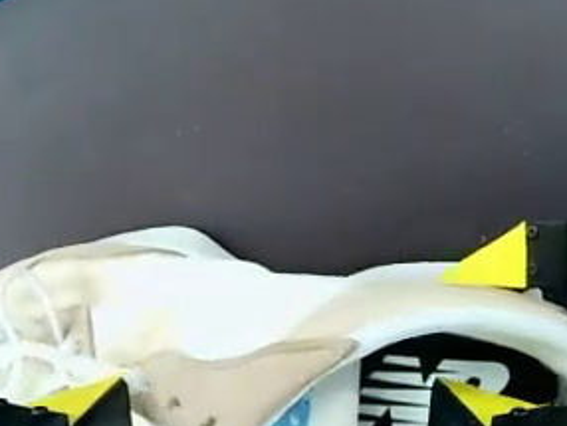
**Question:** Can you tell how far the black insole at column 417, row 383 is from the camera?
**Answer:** Roughly 13.1 centimetres.

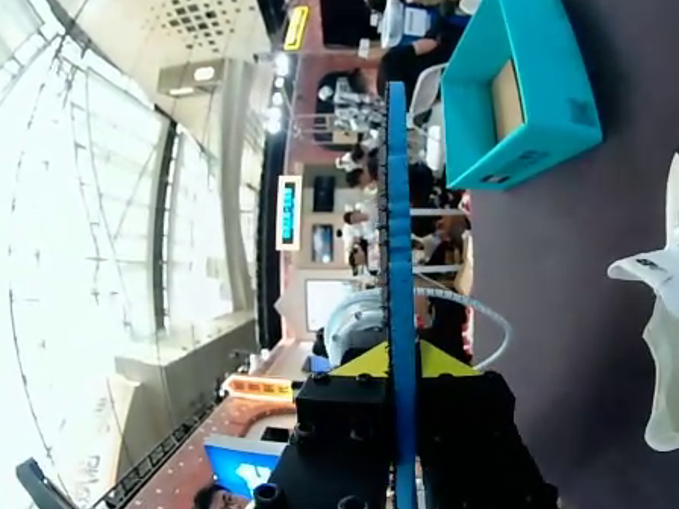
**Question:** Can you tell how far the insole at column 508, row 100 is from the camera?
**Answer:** Roughly 58.6 centimetres.

